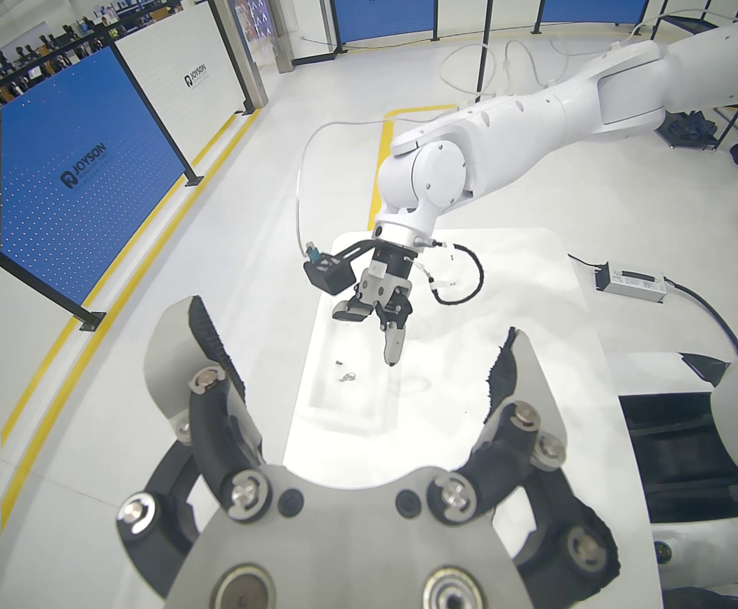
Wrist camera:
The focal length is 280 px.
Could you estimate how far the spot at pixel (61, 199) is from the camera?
147 cm
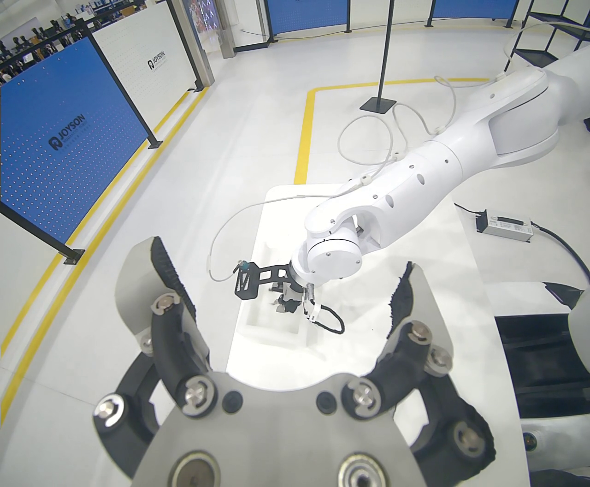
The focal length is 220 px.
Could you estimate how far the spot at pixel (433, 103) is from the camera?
211 cm
